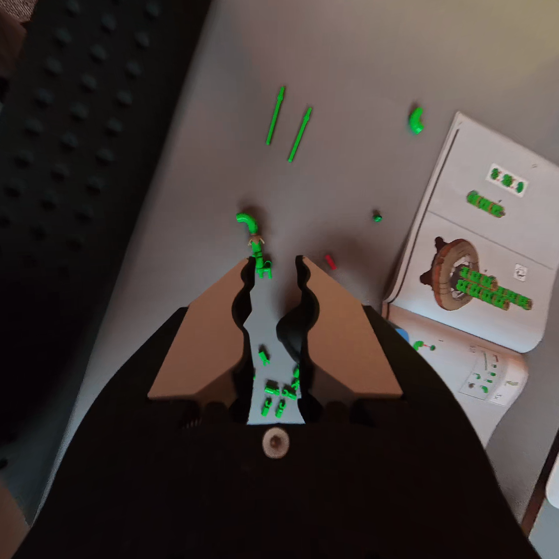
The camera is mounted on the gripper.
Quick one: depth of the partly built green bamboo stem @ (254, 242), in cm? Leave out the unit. 19.8
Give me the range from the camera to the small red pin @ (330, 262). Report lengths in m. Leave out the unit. 0.216
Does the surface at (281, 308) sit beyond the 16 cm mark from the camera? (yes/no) yes
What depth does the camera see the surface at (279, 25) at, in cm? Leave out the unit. 19.7
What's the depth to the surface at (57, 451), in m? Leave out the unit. 0.196
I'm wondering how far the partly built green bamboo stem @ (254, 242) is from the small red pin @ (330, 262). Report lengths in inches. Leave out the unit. 2.8
